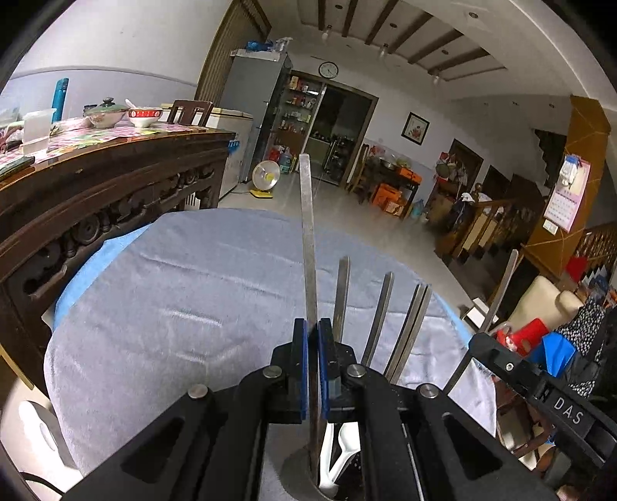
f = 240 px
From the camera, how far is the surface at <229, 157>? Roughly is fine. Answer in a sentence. The distance between the lens and the surface at <229, 157> is 75in.
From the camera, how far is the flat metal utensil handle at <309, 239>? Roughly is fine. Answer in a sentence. The distance between the lens and the flat metal utensil handle at <309, 239> is 4in.
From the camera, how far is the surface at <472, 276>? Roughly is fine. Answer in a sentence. The distance between the lens and the surface at <472, 276> is 96in.
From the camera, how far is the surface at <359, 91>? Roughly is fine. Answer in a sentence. The distance between the lens and the surface at <359, 91> is 133in.
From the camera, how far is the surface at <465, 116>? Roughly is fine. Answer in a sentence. The distance between the lens and the surface at <465, 116> is 131in.
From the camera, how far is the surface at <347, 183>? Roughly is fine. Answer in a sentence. The distance between the lens and the surface at <347, 183> is 171in.
